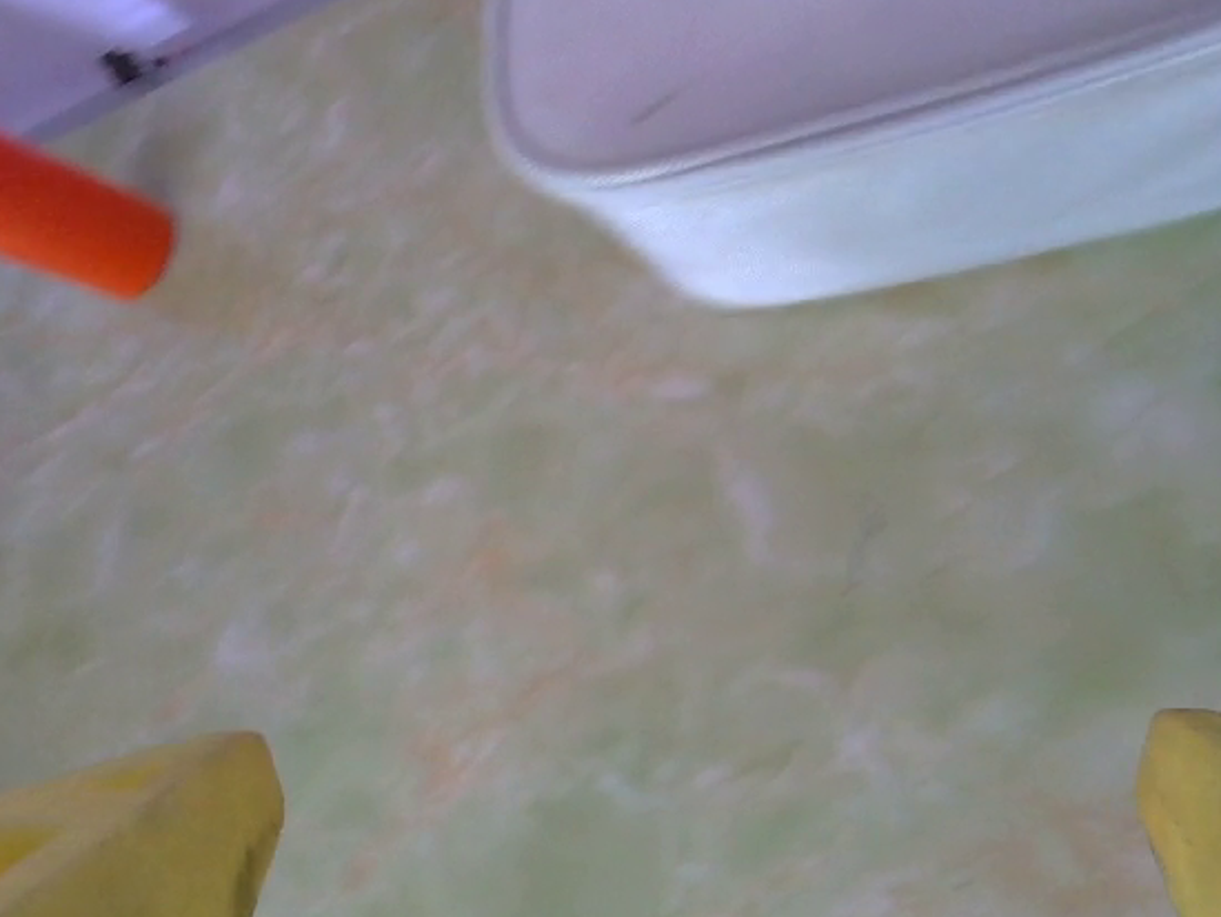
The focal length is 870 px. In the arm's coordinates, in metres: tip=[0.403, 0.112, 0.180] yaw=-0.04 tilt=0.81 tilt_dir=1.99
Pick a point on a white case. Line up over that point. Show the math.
White case: at (931, 89)
Where the gripper would land: (962, 702)
Error right in the image ≈ 0.021 m (measured parallel to the ground, though from here the point appears left of the landing spot)
Error up in the image ≈ 0.128 m
Image right, in the arm's axes = (cos(yaw), sin(yaw)) = (cos(-0.04), sin(-0.04)) = (0.999, -0.040)
Image up, in the arm's axes = (-sin(yaw), cos(yaw)) = (0.040, 0.999)
Move = error right × image right + error up × image up = 0.021 × (0.999, -0.040) + 0.128 × (0.040, 0.999) = (0.026, 0.127) m
New position = tip + move = (0.403, 0.112) + (0.026, 0.127) = (0.429, 0.239) m
Length of the move = √(0.026² + 0.127²) = 0.130 m
Lined up to begin with (within 0.02 m)? 0.130 ≥ 0.02, so no
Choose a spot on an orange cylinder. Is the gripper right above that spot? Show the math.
Orange cylinder: at (61, 223)
Where the gripper would land: (962, 702)
Error right in the image ≈ -0.356 m
Error up in the image ≈ 0.206 m
Image right, in the arm's axes = (cos(yaw), sin(yaw)) = (cos(-0.04), sin(-0.04)) = (0.999, -0.040)
Image up, in the arm's axes = (-sin(yaw), cos(yaw)) = (0.040, 0.999)
Move = error right × image right + error up × image up = -0.356 × (0.999, -0.040) + 0.206 × (0.040, 0.999) = (-0.347, 0.220) m
New position = tip + move = (0.403, 0.112) + (-0.347, 0.220) = (0.056, 0.332) m
Length of the move = √((-0.347)² + 0.220²) = 0.411 m
Lined up (within 0.02 m)? 0.411 ≥ 0.02, so no
